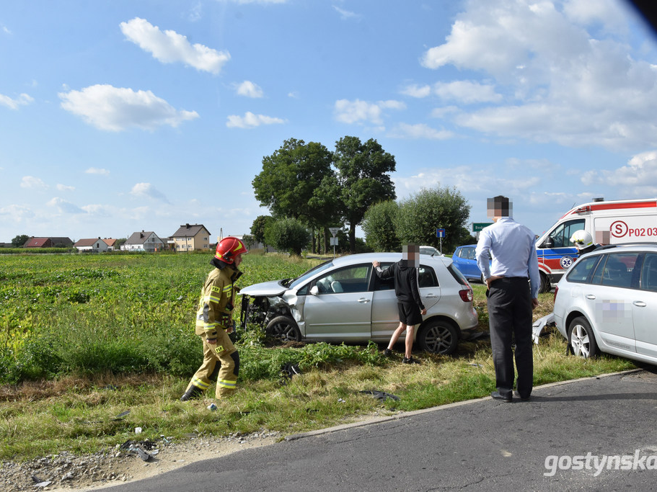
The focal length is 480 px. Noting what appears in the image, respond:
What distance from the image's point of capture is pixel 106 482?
3.79 m

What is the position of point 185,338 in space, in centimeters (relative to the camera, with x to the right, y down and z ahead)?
(-204, 133, 694)

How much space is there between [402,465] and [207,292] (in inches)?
116

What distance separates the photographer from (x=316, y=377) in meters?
6.18

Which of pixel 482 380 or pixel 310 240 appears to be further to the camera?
pixel 310 240

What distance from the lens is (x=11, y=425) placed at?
4856 millimetres

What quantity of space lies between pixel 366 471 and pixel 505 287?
234 cm

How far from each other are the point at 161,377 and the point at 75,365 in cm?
123

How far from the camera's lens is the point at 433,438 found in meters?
4.16

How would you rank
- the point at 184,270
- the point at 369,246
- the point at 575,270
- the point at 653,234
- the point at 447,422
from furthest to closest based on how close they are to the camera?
the point at 369,246, the point at 184,270, the point at 653,234, the point at 575,270, the point at 447,422

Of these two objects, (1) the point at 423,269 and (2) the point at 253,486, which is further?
(1) the point at 423,269

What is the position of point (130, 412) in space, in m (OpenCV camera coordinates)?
(-2.16, 1.82, 5.31)

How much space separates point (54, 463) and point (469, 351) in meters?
6.02

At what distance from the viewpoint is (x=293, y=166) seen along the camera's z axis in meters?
68.3

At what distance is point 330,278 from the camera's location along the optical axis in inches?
318

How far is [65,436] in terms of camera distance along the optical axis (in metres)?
4.69

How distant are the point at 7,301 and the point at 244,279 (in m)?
6.97

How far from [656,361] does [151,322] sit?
743cm

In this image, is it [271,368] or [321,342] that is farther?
[321,342]

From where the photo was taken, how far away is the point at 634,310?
5689 millimetres

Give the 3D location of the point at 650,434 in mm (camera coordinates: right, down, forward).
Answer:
(2664, 1563, 3962)

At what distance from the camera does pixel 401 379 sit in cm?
615

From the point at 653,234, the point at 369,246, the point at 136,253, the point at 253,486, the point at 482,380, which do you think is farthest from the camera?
the point at 136,253
